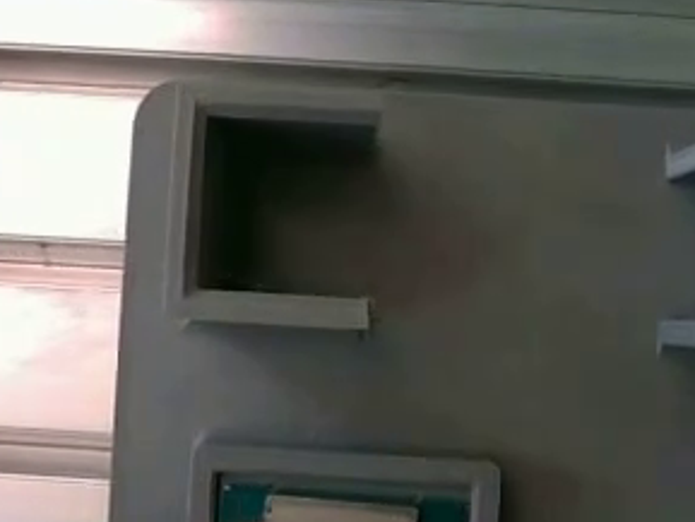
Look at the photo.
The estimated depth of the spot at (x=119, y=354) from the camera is 189 millimetres.
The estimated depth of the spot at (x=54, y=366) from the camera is 196 millimetres.
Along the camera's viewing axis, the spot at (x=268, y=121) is 158 millimetres out.
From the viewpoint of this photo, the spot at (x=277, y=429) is 189 millimetres away.
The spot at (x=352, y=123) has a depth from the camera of 157 millimetres.
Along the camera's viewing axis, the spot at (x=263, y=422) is 189 millimetres out.
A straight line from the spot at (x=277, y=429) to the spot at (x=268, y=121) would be 64 millimetres long.
